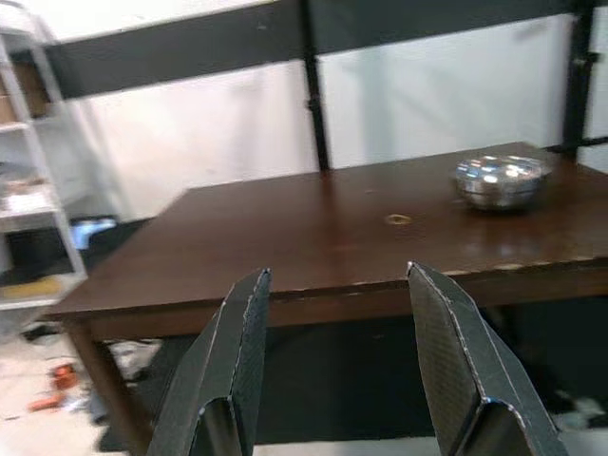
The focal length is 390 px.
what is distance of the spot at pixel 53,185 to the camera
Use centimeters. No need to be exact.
133 centimeters.
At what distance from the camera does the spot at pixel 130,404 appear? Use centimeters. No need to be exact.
64 centimeters.
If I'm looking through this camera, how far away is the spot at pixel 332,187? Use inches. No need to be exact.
36 inches.
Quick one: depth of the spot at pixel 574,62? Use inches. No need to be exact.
45 inches.
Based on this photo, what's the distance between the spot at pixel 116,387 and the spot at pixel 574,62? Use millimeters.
1430 millimeters.
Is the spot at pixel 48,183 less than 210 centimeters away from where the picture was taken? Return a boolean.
True
